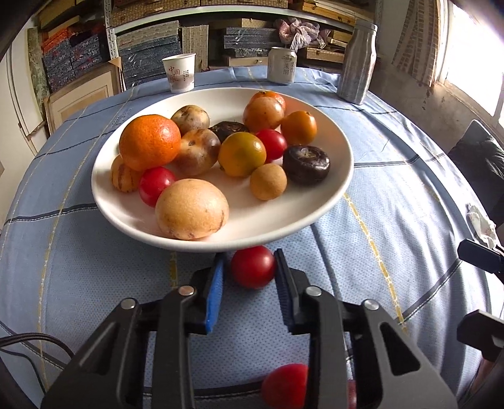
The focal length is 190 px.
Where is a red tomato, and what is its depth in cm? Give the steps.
Position in the image: (253, 266)
Endpoints: (231, 273), (275, 263)
Apparent size = √((275 − 231)² + (273 − 263)²) = 45 px
Actual size ≈ 2.5 cm
Distance = focal length × actual size ÷ apparent size = 190 × 2.5 ÷ 45 = 10.6 cm
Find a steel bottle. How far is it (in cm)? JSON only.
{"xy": [357, 61], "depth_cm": 27.4}
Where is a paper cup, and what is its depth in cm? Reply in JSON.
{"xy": [180, 76], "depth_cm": 31.1}
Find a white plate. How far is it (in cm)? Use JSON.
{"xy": [328, 201], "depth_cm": 11.4}
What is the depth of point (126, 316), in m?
0.056
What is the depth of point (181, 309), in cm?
6.6
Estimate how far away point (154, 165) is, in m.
0.124
